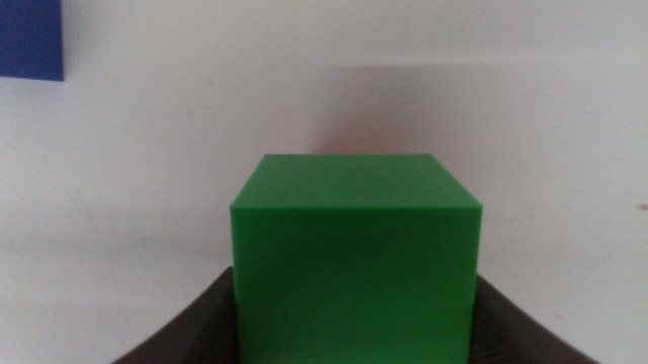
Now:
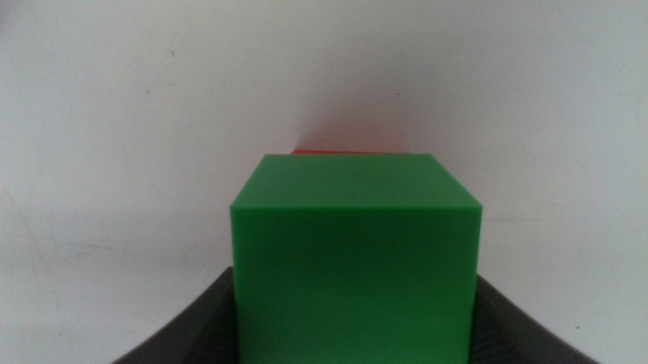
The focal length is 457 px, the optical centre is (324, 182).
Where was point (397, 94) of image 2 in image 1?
[396, 111]
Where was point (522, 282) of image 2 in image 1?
[511, 275]
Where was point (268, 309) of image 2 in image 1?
moved
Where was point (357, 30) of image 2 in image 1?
[362, 58]
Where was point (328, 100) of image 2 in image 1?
[338, 117]
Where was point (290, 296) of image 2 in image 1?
moved
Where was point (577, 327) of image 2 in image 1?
[563, 317]
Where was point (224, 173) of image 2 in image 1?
hidden
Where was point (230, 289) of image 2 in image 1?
on the gripper
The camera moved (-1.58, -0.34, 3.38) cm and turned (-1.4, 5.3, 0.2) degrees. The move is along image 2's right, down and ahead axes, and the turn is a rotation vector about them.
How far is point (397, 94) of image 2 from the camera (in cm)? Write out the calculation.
Same point in image 1: (396, 111)
Lens distortion: small
Without the rotation = (396, 111) rotated by (1.4, -5.3, -0.2) degrees = (353, 100)
Disparity in x = 353 - 397 = -44 px
Pixels from centre = 353 - 324 = 29 px
Depth = (focal length * move right - pixels from centre * move ahead) / disparity = (457 * (-1.58) - 29 * 3.38) / (-44) = (-722.06 - 98.02) / (-44) = -820.08 / (-44) = 18.6 cm
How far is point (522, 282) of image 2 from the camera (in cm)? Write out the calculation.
Same point in image 1: (511, 275)
Lens distortion: small
Without the rotation = (511, 275) rotated by (1.4, -5.3, -0.2) degrees = (463, 260)
Disparity in x = 463 - 522 = -59 px
Pixels from centre = 463 - 324 = 139 px
Depth = (focal length * move right - pixels from centre * move ahead) / disparity = (457 * (-1.58) - 139 * 3.38) / (-59) = (-722.06 - 469.82) / (-59) = -1191.88 / (-59) = 20.2 cm
